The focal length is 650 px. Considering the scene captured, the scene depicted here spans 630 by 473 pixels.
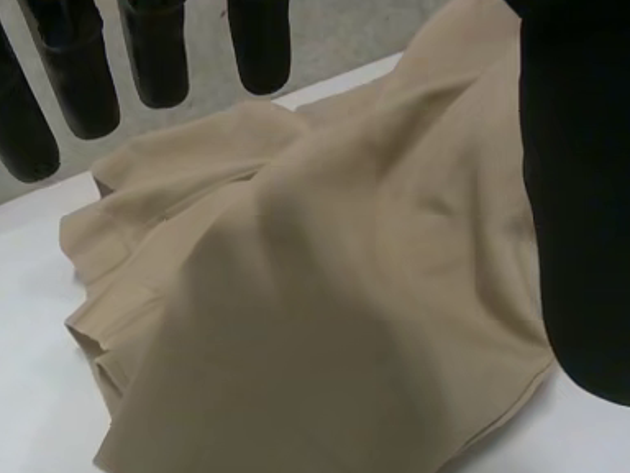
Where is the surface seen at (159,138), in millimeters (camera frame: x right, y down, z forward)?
(-128, -80, 532)

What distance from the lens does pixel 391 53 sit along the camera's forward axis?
28.75 inches

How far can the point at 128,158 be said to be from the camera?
52.6 centimetres

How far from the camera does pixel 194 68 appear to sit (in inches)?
27.62

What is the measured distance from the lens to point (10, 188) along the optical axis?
0.71 m

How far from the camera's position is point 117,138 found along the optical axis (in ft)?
2.35

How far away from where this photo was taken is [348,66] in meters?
0.73

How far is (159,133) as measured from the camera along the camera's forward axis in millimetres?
535

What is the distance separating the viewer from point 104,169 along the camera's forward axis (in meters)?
0.53

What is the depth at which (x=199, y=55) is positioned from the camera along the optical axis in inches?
27.53

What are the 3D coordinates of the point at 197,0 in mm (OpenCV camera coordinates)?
(-122, -241, 680)
